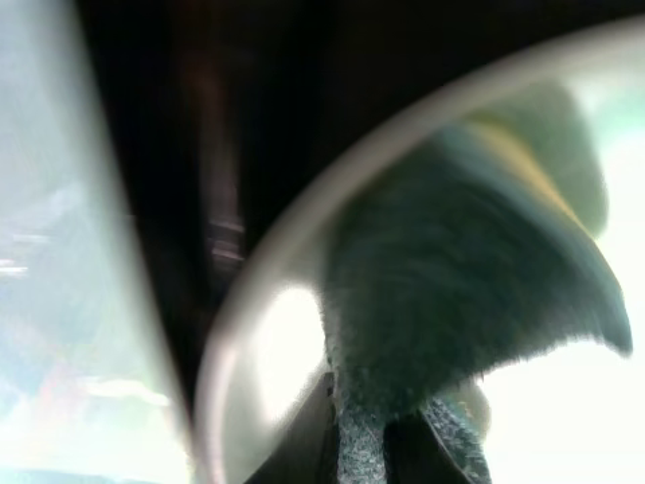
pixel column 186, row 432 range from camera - 152 millimeters
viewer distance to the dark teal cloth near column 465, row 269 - 90 millimeters
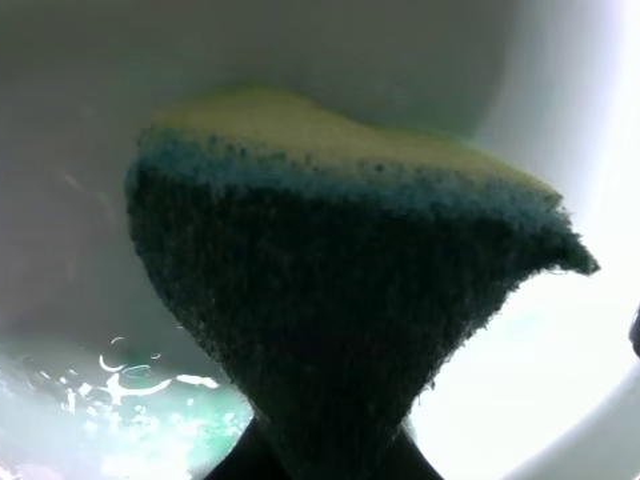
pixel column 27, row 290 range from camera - 74 millimeters
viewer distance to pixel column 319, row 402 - 62 millimeters
